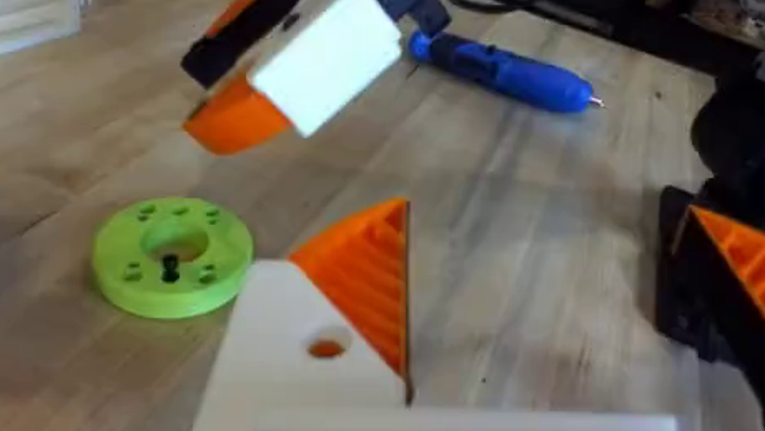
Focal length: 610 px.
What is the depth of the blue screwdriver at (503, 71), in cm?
66.8
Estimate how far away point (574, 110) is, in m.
0.685
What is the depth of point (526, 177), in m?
0.567
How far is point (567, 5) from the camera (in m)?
2.208
